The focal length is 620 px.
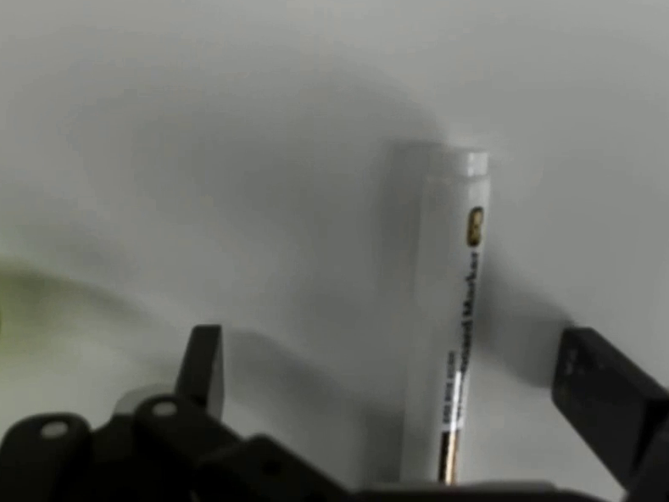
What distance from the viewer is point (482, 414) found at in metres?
0.172

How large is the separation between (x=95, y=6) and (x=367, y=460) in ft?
0.453

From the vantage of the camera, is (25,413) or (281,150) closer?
(281,150)

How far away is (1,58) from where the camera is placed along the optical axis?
147 millimetres

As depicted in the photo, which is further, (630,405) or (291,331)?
(291,331)

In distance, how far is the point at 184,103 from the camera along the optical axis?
5.89 inches

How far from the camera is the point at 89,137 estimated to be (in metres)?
0.152

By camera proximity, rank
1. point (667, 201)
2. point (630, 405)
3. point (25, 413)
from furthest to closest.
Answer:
point (25, 413), point (667, 201), point (630, 405)

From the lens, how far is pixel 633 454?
0.439ft

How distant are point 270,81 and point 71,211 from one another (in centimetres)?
6.2

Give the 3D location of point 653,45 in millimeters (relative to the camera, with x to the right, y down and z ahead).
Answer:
(69, -45, 145)

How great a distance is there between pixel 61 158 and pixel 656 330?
0.156 m

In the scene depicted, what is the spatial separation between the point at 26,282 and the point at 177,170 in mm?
54

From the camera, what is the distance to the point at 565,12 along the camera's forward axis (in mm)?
143

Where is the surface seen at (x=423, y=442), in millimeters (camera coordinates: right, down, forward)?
(23, 50, 164)

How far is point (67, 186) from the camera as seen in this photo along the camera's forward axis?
15.6 centimetres

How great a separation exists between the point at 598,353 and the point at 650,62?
2.59 inches

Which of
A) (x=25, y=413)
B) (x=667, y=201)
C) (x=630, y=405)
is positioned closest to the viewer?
(x=630, y=405)

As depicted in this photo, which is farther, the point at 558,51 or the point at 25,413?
the point at 25,413

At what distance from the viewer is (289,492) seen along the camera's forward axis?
8.6 centimetres

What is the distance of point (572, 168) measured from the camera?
15.3 centimetres

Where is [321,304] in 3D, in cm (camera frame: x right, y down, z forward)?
(-0.4, 1.4, 16.4)

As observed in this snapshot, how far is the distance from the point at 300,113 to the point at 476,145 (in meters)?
0.042
